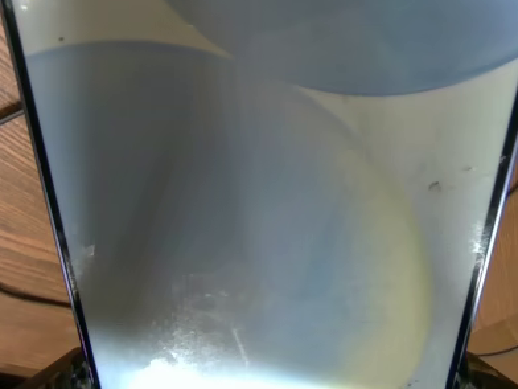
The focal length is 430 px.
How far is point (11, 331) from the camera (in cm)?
40.6
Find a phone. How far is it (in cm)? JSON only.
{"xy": [275, 119], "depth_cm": 6.6}
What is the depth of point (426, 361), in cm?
8.4
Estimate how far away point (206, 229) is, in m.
0.075
